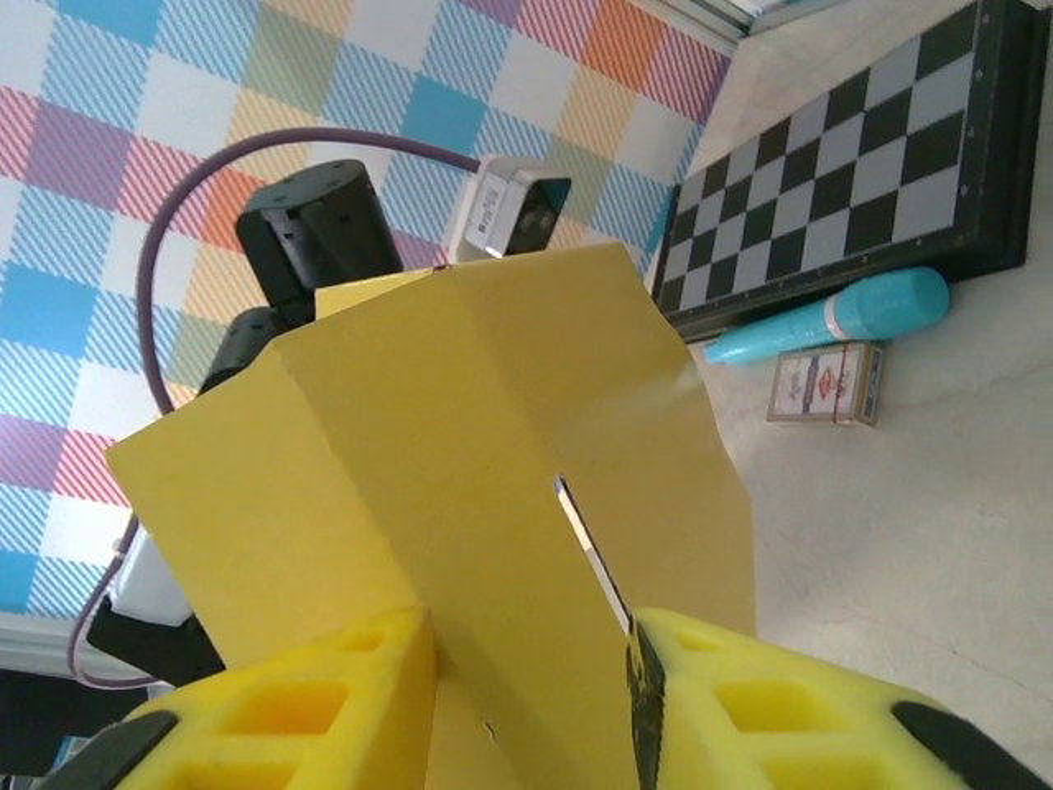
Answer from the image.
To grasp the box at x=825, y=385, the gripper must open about 5.7 cm.
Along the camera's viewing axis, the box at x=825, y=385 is 47.6 cm out.
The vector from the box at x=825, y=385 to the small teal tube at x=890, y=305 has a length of 7.9 cm.
